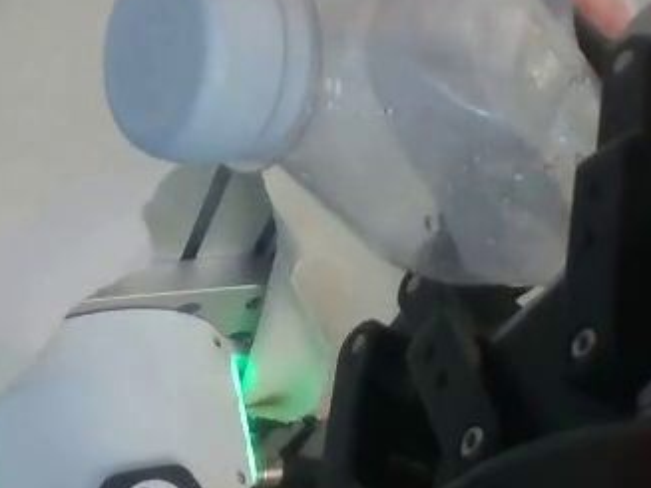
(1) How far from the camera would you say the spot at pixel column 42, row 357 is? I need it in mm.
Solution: Approximately 620 mm
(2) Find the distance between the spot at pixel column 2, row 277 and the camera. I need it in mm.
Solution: Approximately 594 mm
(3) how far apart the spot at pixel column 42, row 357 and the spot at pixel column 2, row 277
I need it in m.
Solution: Approximately 0.050 m
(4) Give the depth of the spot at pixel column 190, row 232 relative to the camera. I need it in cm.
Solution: Approximately 63.1 cm
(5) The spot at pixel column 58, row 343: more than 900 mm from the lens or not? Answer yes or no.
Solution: No
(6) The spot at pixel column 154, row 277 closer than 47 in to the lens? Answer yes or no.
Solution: Yes
